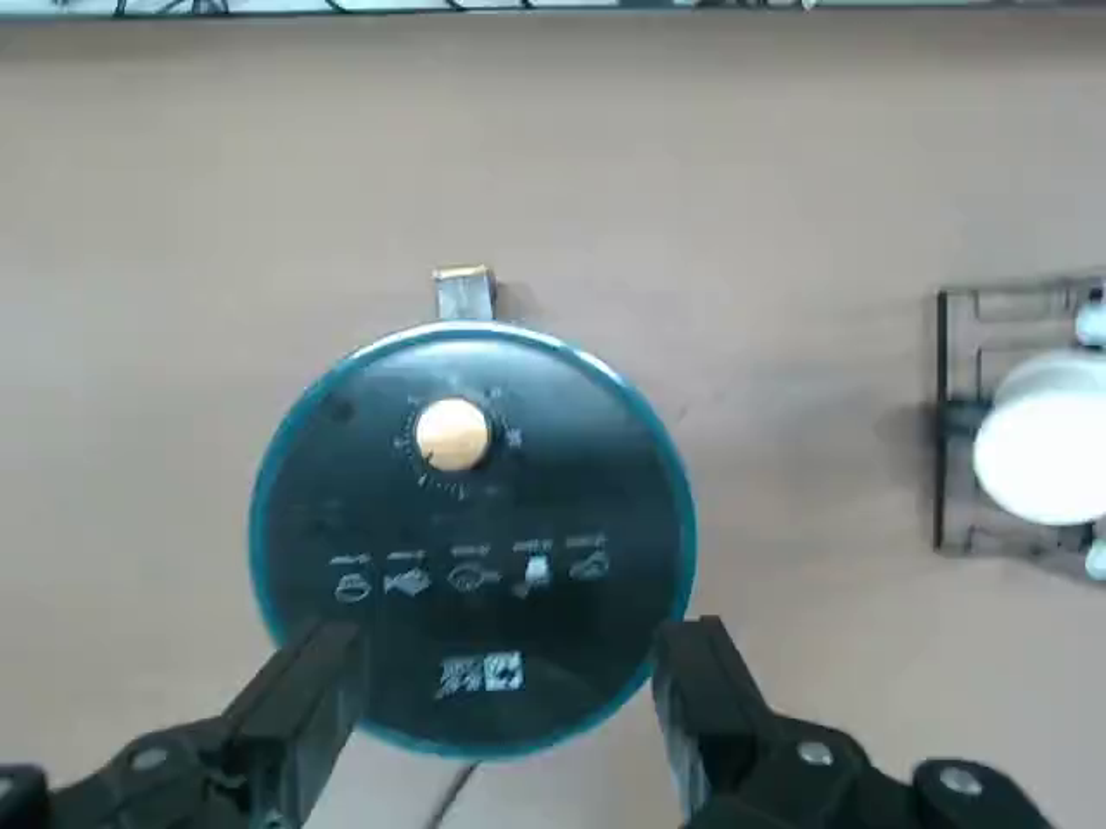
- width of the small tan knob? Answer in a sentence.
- In reality, the small tan knob is 1.3 inches wide.
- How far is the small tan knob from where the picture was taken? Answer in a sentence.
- The small tan knob lies at roughly 11.3 inches from the camera.
